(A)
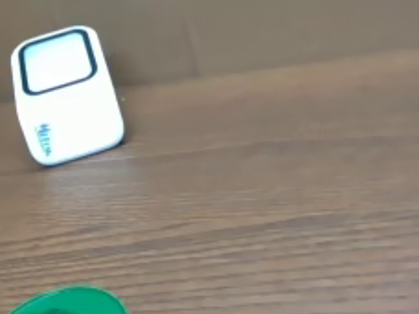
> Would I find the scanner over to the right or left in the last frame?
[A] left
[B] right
[A] left
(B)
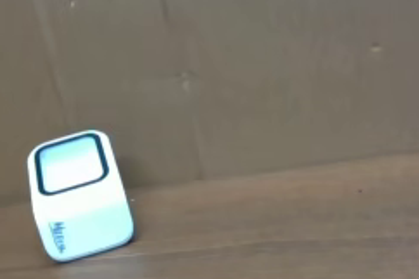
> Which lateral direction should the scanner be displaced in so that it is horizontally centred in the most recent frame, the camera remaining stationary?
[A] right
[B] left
[A] right
